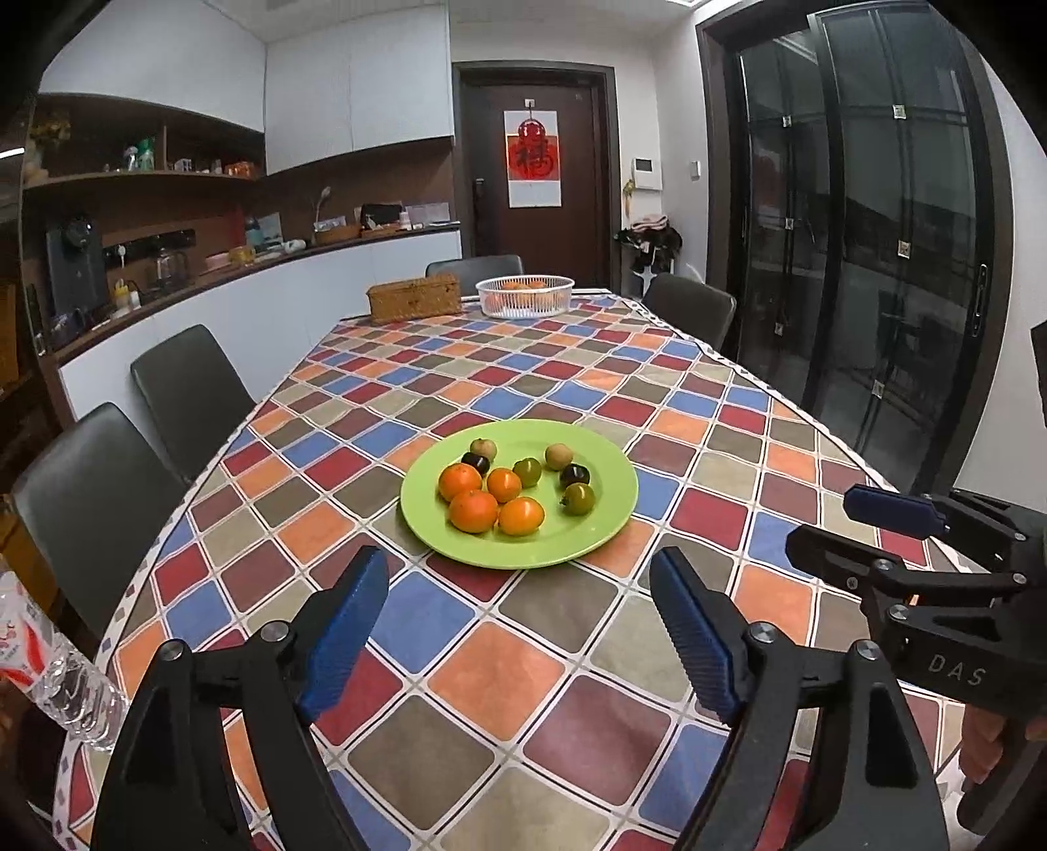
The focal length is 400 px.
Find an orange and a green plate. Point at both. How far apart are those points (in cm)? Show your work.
Orange: at (474, 509), depth ~ 32.3 cm
Green plate: at (565, 536), depth ~ 31.9 cm
Offset across the image ~ 7.6 cm
Depth offset = 32.3 - 31.9 = 0.4 cm
Straight-line distance = sqrt(offset across the image**2 + depth offset**2) = sqrt(7.6**2 + 0.4**2) = 7.6 cm
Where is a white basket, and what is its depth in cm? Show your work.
Pixel: (503, 300)
Edges: (479, 298), (571, 295)
Apparent span = sqrt((571 - 479)**2 + (298 - 295)**2) = 92 px
Physical span ~ 23.7 cm
Depth = focal length * physical span / apparent span = 400 * 23.7 / 92 = 103.0 cm
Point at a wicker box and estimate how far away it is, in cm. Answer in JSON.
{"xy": [423, 296], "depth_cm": 102.1}
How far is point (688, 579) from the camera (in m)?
0.098
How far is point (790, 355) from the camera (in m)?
1.500
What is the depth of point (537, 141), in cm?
199.0
